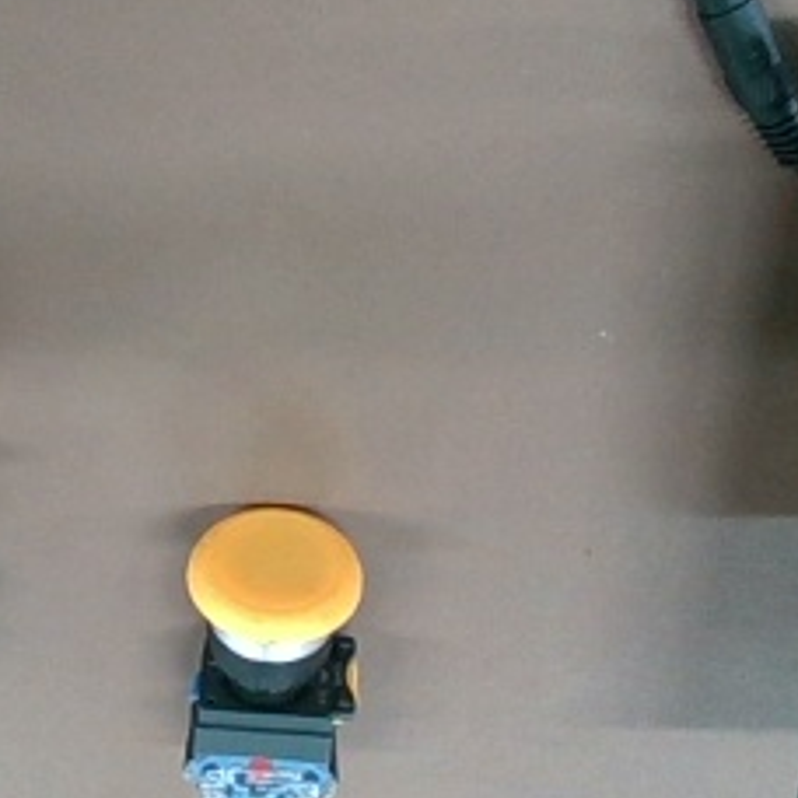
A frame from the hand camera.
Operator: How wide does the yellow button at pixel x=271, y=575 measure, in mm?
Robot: Approx. 39 millimeters
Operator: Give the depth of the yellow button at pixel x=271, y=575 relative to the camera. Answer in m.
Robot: Approx. 0.298 meters
